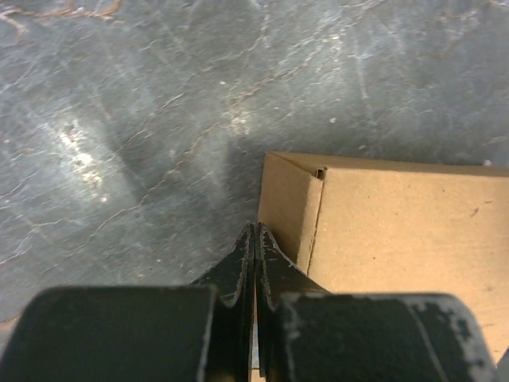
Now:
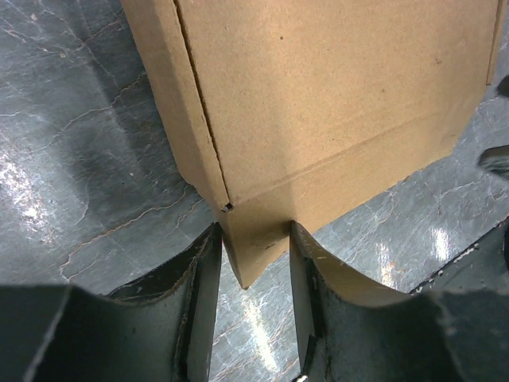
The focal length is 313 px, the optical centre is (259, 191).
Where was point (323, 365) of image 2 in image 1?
on the gripper
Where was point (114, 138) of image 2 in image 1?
[143, 232]
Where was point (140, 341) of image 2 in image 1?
on the gripper
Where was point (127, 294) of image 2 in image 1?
on the gripper
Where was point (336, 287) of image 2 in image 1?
on the gripper
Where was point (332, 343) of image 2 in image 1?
on the gripper
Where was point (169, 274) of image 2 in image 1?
on the gripper
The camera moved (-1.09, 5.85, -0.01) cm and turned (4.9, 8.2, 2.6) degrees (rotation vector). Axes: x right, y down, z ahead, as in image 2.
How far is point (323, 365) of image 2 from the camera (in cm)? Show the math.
Match in image 1: it moves with the camera, so can't triangulate
Depth ≈ 7.3 cm
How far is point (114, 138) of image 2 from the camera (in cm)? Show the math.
Match in image 1: (143, 232)
Lens distortion: small
Without the rotation = (143, 232) rotated by (-4.9, -8.2, -2.6) degrees = (89, 270)
Shift in y = 270 - 138 = 132 px
Pixels from centre = 270 - 191 = 79 px
Depth = (focal length · move down - pixels from centre · move ahead) / shift = (313 · 5.85 - 79 · (-0.01)) / 132 = (1831.05 - (-0.79)) / 132 = 1831.84 / 132 = 13.9 cm
